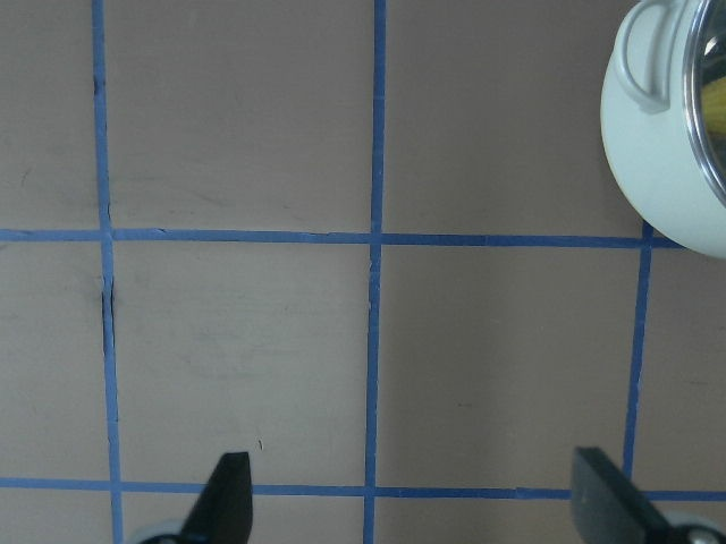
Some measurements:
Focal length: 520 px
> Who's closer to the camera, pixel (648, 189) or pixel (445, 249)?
Pixel (648, 189)
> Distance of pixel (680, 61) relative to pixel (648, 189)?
9.7 cm
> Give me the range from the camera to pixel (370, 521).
49.5 cm
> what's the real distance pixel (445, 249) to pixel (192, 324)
23.7 cm
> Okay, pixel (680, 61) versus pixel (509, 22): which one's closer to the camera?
Pixel (680, 61)
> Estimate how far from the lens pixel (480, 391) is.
47.9 cm
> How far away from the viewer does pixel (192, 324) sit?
47.4 cm
